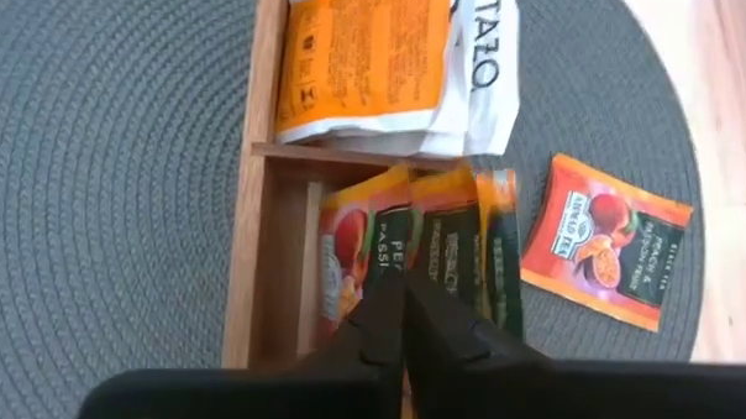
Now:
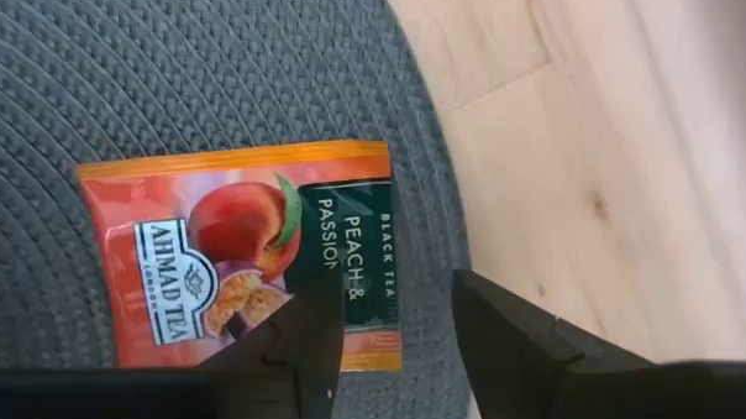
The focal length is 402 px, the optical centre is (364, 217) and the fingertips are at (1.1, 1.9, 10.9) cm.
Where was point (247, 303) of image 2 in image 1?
[599, 254]
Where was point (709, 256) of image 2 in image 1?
out of view
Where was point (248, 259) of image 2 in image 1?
[609, 231]
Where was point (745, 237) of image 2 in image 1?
out of view
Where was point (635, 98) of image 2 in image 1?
out of view
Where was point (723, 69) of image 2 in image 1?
out of view
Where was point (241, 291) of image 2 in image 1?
[599, 245]
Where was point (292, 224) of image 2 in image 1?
[632, 227]
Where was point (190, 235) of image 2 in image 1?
[590, 207]
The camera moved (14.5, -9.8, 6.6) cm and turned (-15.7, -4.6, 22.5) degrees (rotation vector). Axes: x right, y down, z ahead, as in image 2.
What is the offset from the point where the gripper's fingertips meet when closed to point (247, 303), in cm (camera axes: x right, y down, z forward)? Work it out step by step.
Same point in image 1: (599, 254)
Lens distortion: small
Corrected for the turn = (599, 254) rotated by (15.7, 4.6, -22.5) degrees = (629, 35)
Parallax in x = 629 − 247 = 382 px
Pixels from centre = 629 − 364 = 265 px
Depth = (focal length × move right − pixels from centre × move ahead) / parallax = (402 × 14.5 − 265 × 6.6) / 382 = (5829 − 1749) / 382 = 4080 / 382 = 10.7 cm
Right of the camera = (x − centre x) × depth / focal length = (247 − 364) × 10.7 / 402 = -3.1 cm
Down from the camera = (y − centre y) × depth / focal length = (303 − 217) × 10.7 / 402 = 2.3 cm
Offset = (right, down, depth) − fingertips = (-3.1, 2.3, 10.7) − (1.1, 1.9, 10.9) = (-4.2, 0.4, -0.2) cm
Would the fingertips close on that exact spot? maybe
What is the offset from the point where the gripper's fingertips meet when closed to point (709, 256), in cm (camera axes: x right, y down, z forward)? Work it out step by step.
Same point in image 1: out of view, so can't triangulate
Depth by eye ≈ 12.0 cm
Right of the camera ≈ 10.5 cm
Down from the camera ≈ 1.2 cm
Offset = (right, down, depth) − fingertips = (10.5, 1.2, 12.0) − (1.1, 1.9, 10.9) = (9.4, -0.7, 1.1) cm
Would the fingertips close on that exact spot? no
